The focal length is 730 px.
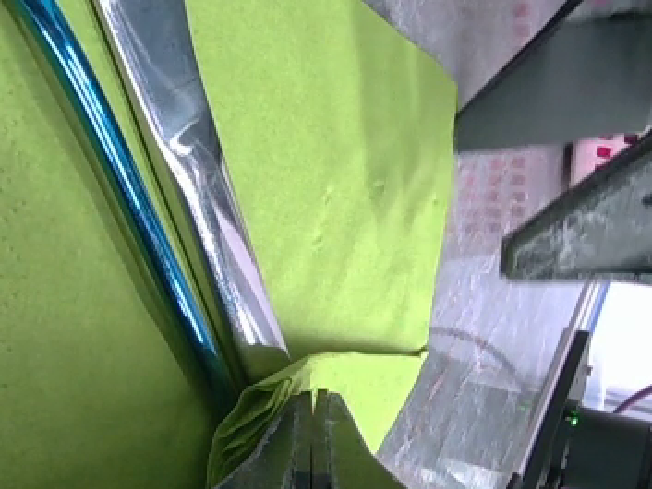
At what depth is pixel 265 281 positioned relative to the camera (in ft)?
0.472

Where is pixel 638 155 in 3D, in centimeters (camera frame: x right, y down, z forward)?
(7.0, -2.0, 16.4)

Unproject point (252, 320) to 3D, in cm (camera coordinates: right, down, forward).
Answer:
(-1.4, 1.5, 13.7)

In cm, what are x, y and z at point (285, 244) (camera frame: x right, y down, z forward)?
(-0.8, 0.0, 14.9)

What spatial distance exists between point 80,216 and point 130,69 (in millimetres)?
22

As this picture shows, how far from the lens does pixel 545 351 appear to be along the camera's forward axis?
470mm

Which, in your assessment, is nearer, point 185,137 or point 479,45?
point 185,137

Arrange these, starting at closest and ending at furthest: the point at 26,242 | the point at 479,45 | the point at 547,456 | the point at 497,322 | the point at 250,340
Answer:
the point at 26,242 → the point at 250,340 → the point at 479,45 → the point at 497,322 → the point at 547,456

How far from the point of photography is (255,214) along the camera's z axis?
0.139 m

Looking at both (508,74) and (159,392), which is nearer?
(159,392)

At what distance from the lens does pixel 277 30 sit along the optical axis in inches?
5.44

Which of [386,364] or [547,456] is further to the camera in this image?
[547,456]

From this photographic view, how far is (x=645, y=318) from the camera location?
0.787m

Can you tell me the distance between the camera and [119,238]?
10.8 centimetres

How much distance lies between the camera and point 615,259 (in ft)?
0.576

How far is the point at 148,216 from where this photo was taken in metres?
0.108

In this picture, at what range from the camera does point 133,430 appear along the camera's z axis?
11.4 centimetres

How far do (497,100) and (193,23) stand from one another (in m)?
0.130

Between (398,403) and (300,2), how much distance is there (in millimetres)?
116

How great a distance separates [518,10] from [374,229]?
0.479 feet

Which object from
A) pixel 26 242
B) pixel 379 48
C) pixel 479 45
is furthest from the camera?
pixel 479 45

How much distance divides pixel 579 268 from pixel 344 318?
5.8 centimetres

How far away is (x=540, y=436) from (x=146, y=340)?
43.9 centimetres
